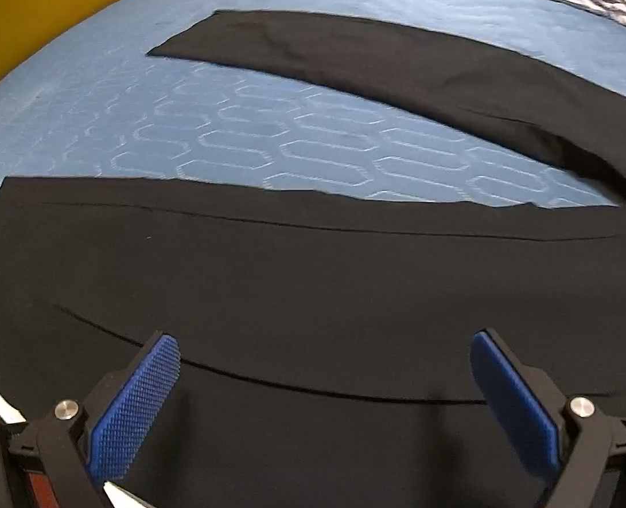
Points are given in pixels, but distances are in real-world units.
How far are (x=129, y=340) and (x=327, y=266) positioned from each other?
10.9cm

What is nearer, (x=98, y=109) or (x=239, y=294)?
(x=239, y=294)

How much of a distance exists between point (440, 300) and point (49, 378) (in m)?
0.212

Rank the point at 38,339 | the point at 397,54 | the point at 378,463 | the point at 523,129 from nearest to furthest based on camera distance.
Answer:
1. the point at 378,463
2. the point at 38,339
3. the point at 523,129
4. the point at 397,54

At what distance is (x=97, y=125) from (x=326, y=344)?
0.925ft

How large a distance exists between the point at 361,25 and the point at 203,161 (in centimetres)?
29.2

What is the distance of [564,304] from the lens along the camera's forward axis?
162mm

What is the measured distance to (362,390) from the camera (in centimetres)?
14.5

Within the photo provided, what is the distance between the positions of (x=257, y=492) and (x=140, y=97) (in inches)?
13.10

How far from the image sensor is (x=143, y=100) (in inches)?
11.12

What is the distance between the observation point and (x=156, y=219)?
7.88 inches

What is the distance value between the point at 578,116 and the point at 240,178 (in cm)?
34.0

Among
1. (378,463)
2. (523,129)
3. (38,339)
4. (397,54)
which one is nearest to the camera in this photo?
(378,463)

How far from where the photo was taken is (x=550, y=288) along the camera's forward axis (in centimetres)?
16.8

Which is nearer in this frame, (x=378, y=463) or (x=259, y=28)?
(x=378, y=463)

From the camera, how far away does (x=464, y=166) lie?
8.80 inches

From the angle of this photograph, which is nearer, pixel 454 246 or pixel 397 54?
pixel 454 246

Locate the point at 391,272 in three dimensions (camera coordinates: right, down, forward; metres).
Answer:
(0.040, 0.009, 0.178)

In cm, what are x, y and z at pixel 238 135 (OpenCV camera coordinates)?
(-5.5, -8.6, 24.4)

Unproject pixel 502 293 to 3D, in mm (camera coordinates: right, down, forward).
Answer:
(101, 22, 169)

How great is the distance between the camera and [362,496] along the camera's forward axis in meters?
0.119

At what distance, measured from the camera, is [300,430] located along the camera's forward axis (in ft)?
0.447

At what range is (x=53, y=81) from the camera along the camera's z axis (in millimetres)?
347
